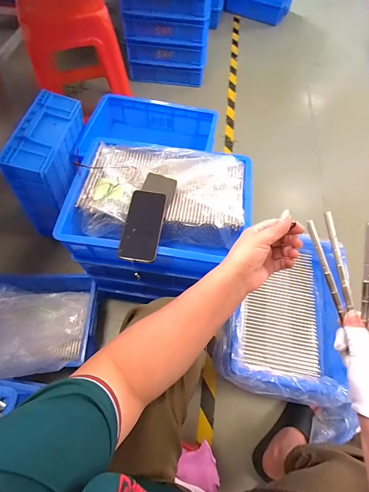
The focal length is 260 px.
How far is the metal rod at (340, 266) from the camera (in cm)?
34.8
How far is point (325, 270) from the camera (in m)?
0.34
